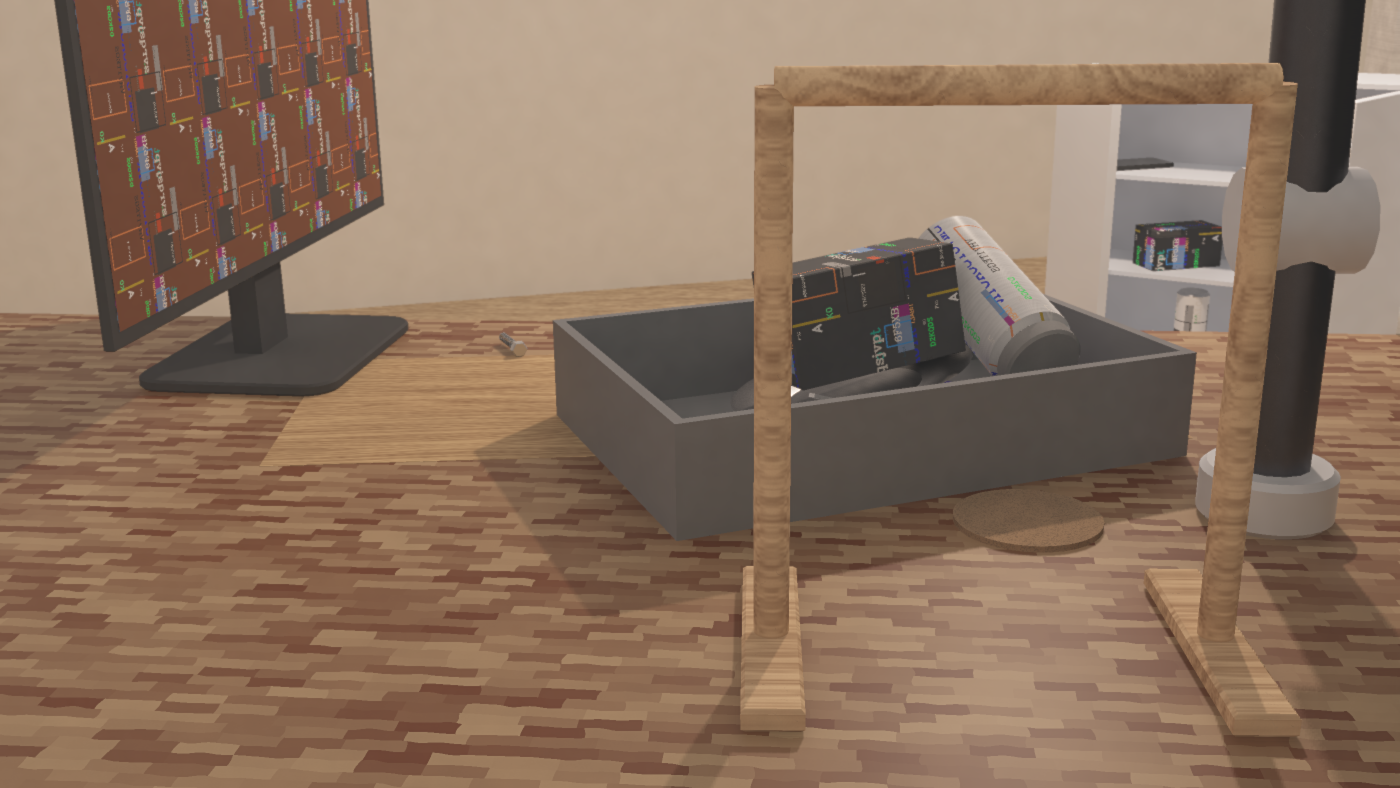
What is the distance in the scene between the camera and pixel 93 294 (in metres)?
4.077

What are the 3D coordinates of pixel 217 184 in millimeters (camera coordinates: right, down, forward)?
(-375, -163, 1127)

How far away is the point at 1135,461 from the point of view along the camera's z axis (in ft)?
3.265

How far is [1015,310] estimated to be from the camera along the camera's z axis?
100.1cm

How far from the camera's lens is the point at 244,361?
1220 millimetres

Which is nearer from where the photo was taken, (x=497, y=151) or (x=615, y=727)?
(x=615, y=727)

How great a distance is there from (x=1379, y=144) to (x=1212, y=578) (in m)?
1.591

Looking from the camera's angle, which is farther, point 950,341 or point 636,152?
point 636,152

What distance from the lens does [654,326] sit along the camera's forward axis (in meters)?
1.110

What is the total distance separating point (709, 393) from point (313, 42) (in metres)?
0.501

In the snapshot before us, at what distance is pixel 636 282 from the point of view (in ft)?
14.751

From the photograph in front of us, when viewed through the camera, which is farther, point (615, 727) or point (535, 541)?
point (535, 541)

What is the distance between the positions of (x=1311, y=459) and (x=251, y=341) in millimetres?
839

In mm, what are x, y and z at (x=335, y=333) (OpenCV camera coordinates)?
(-327, -54, 1302)

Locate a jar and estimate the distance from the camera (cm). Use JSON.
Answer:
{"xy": [1003, 305], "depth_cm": 100.9}

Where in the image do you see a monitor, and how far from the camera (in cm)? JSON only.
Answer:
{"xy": [224, 178], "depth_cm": 113.8}

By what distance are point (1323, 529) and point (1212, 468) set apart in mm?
73

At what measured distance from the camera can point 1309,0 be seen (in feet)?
2.626

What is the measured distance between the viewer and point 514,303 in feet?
14.176
